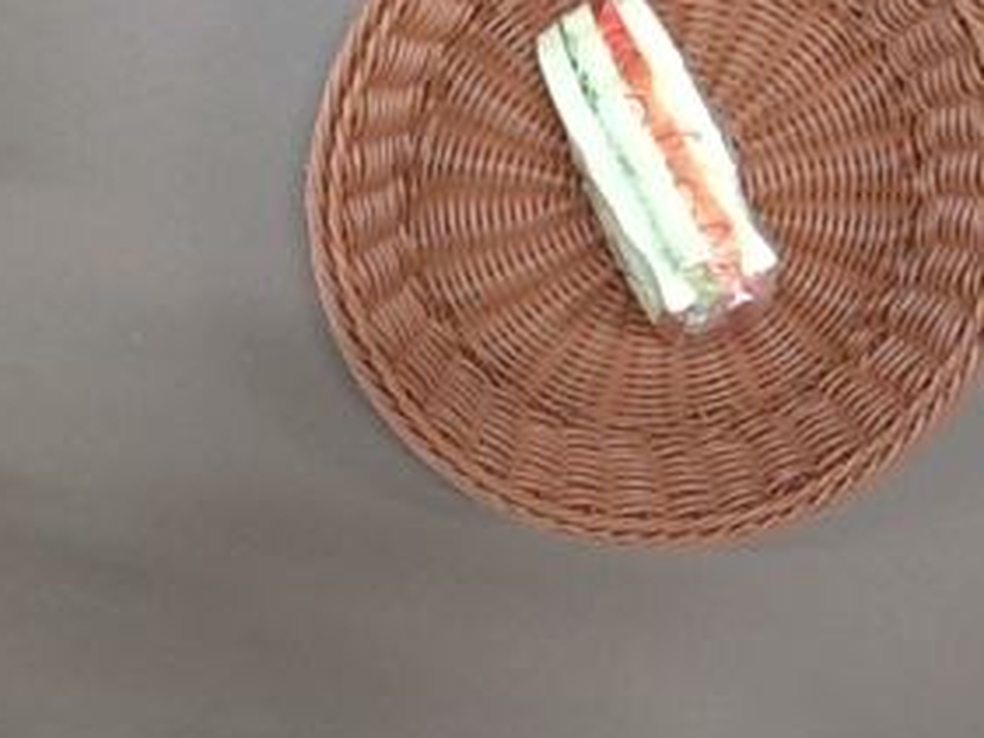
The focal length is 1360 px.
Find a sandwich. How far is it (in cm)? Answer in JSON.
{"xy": [653, 162], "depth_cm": 55.3}
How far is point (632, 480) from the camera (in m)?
0.604
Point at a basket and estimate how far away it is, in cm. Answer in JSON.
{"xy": [463, 330], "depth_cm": 60.8}
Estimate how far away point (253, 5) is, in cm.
59.1
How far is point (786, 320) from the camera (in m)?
0.605
